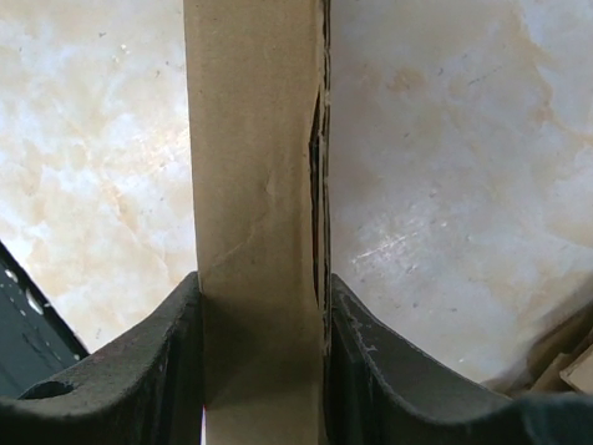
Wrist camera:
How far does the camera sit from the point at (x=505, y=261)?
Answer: about 10.0 inches
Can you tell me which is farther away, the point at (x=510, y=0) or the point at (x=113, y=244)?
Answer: the point at (x=113, y=244)
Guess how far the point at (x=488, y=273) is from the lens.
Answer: about 10.1 inches
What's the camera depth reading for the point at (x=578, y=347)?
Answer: about 9.5 inches
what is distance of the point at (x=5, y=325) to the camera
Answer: about 11.0 inches
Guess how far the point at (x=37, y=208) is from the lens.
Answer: about 10.4 inches
